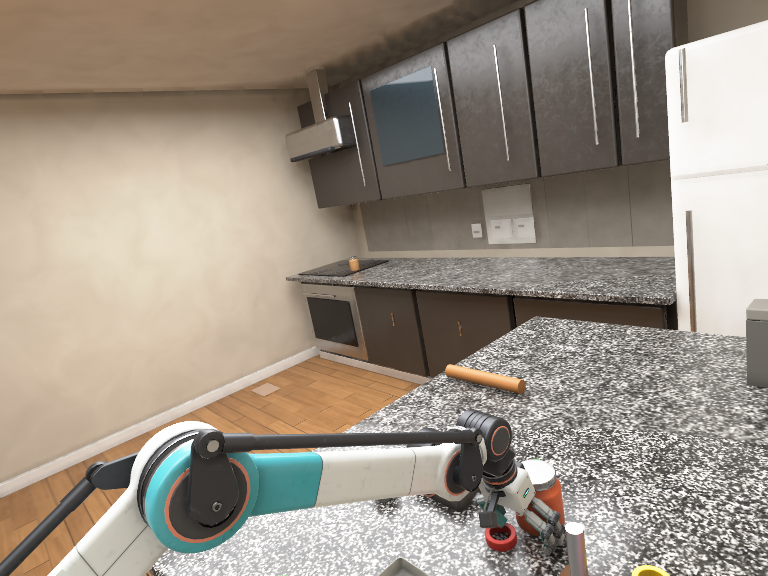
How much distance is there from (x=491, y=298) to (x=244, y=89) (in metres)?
3.06

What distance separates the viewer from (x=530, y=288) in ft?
8.92

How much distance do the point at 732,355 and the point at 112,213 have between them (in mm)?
3993

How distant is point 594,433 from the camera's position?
1.17 metres

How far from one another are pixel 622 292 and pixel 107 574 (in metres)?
2.38

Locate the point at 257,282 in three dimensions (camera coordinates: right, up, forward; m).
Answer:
(-1.210, 0.053, 4.592)

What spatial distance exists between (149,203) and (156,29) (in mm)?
1604

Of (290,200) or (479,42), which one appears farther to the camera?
(290,200)

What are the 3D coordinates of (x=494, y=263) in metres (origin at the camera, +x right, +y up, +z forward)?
(0.814, 0.181, 3.537)

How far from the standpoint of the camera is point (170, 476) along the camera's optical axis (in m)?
0.45

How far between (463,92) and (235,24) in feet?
4.81

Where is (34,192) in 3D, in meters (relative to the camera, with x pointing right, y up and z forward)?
(-2.485, 0.679, 3.414)

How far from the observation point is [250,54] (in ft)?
11.22

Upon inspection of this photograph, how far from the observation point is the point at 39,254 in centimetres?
344.9

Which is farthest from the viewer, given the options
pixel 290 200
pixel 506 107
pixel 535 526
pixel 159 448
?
pixel 290 200

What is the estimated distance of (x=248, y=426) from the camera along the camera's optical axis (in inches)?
146.26

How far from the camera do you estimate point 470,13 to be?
342.4cm

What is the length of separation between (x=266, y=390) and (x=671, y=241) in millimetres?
3381

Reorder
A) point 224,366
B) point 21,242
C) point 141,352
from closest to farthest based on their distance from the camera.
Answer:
point 21,242 < point 141,352 < point 224,366

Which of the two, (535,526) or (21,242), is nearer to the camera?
(535,526)

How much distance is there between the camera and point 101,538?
466 mm

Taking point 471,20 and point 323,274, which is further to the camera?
point 323,274

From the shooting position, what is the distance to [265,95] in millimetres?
4562
